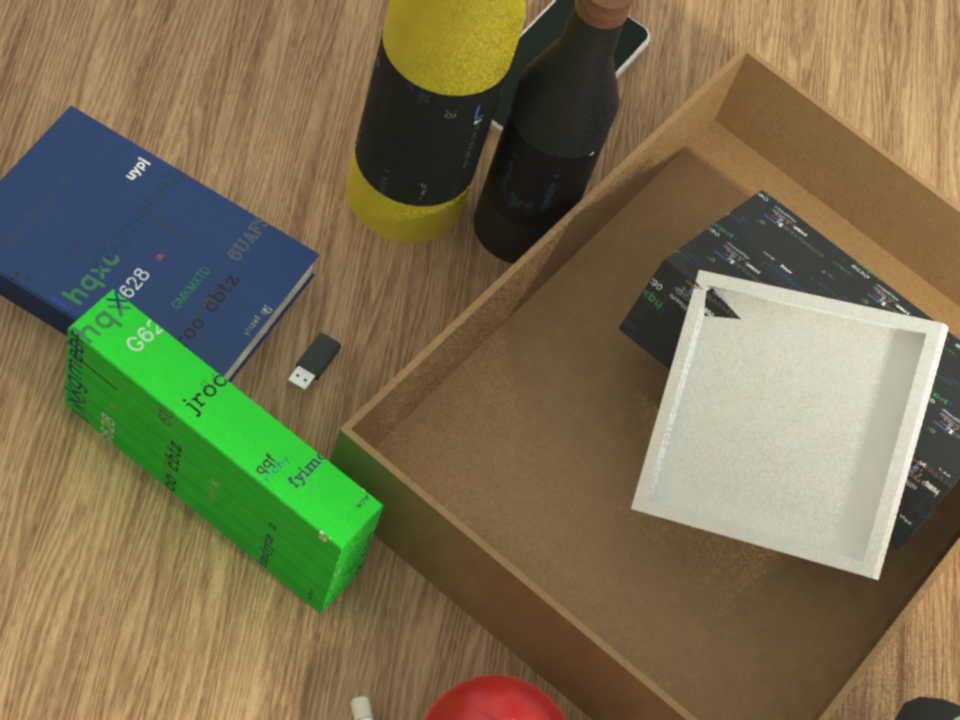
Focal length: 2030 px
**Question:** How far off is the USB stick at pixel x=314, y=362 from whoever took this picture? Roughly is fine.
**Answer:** 1206 mm

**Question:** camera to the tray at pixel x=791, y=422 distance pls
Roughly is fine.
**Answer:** 1121 mm

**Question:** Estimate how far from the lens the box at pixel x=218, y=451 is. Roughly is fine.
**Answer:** 1078 mm

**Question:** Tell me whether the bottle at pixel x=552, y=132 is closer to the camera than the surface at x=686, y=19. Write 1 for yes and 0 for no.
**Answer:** 1

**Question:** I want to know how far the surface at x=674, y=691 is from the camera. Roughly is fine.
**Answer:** 1148 mm

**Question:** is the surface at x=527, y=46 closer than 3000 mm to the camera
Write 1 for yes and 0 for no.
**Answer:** 1

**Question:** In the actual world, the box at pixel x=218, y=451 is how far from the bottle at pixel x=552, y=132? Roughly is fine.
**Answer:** 269 mm

